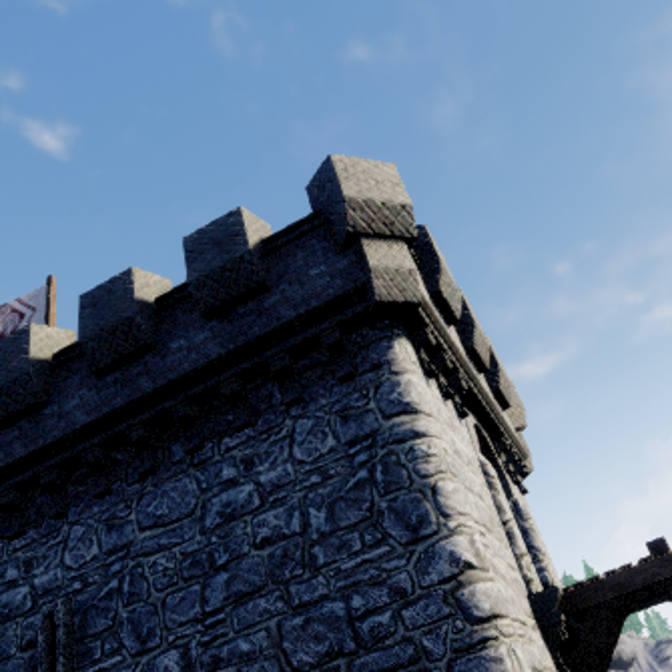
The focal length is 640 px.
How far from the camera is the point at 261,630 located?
921cm

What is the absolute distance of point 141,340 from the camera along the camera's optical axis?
39.6ft

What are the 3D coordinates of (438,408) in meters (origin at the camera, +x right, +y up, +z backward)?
(1.75, -1.25, -10.72)

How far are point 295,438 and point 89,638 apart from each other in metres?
4.63

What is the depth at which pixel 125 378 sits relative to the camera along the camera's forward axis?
12248 mm

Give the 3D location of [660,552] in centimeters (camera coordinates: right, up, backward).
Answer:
(591, -396, -1112)

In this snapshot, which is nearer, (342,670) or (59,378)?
(342,670)

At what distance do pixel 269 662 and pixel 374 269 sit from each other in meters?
6.12

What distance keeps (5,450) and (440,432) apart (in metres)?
8.57

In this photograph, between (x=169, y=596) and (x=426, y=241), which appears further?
(x=426, y=241)

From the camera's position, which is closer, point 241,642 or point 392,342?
point 241,642

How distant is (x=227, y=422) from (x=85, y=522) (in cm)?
320

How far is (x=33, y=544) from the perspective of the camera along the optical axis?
12.0 m

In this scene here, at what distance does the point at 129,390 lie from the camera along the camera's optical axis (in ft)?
39.5

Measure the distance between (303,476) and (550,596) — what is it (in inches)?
176

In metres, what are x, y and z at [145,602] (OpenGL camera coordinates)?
(-3.01, -4.29, -10.33)

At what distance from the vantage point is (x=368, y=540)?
9.11 m

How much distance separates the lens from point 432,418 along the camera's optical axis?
992 cm

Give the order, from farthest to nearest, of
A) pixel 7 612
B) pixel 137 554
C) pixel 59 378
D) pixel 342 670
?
pixel 59 378
pixel 7 612
pixel 137 554
pixel 342 670

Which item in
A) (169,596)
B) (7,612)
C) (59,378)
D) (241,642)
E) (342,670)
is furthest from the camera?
(59,378)

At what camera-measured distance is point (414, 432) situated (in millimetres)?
9619

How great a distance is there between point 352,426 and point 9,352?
759 cm

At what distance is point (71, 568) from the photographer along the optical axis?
11348 mm
